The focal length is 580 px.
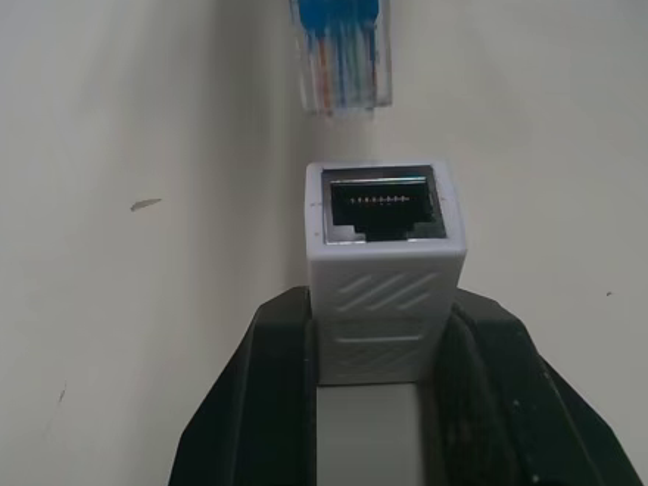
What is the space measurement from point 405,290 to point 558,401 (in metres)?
0.023

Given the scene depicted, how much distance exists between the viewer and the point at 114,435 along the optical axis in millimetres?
96

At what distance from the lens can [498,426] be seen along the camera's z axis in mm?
63

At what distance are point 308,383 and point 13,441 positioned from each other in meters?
0.060

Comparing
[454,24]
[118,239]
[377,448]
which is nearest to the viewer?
[377,448]

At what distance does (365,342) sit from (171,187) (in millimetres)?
70

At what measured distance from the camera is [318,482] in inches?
3.45

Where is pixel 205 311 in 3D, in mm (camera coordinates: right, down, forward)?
(-22, 13, 111)

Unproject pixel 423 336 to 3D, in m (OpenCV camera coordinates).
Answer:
(0.015, 0.014, 0.085)

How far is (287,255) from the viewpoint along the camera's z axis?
0.118 metres

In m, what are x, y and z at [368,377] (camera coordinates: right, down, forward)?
(0.007, 0.022, 0.094)

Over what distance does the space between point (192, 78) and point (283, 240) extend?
0.068 metres

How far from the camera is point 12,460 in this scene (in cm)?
9.4

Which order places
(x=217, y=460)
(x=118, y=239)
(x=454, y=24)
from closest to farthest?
1. (x=217, y=460)
2. (x=118, y=239)
3. (x=454, y=24)

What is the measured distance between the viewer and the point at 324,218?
77mm

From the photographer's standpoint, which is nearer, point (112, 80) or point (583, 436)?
point (583, 436)

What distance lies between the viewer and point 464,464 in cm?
7.4

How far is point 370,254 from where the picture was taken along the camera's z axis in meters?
0.074

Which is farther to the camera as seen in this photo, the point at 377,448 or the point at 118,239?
the point at 118,239

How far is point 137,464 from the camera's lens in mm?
93

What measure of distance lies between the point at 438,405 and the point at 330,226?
0.114 ft
